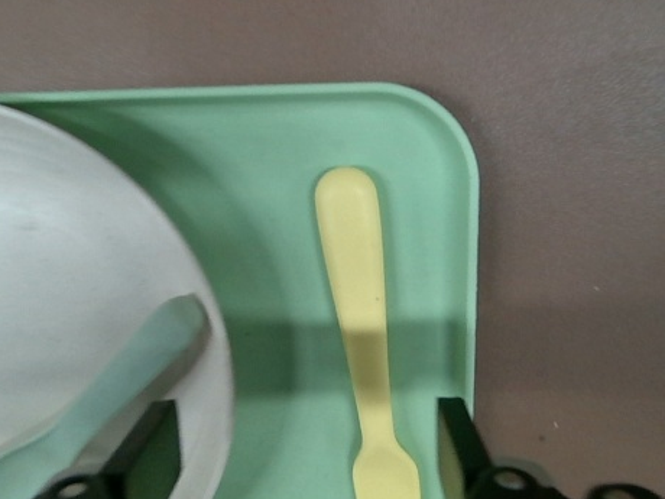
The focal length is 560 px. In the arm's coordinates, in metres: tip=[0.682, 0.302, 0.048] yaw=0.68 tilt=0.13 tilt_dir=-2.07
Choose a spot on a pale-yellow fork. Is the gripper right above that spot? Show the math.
Pale-yellow fork: at (369, 343)
Spot straight below the gripper: (330, 349)
Gap right in the picture ~ 0.014 m
Gap up in the picture ~ 0.005 m
Picture right, in the arm's axes = (cos(yaw), sin(yaw)) = (cos(0.68), sin(0.68)) = (0.778, 0.629)
Picture up, in the arm's axes = (-sin(yaw), cos(yaw)) = (-0.629, 0.778)
Move = gap right * picture right + gap up * picture up = 0.014 * (0.778, 0.629) + 0.005 * (-0.629, 0.778) = (0.008, 0.013) m
Target = tip + move = (0.682, 0.302) + (0.008, 0.013) = (0.690, 0.315) m
Distance to move = sqrt(0.008**2 + 0.013**2) = 0.015 m
Lined up (within 0.02 m)? 0.015 < 0.02, so yes
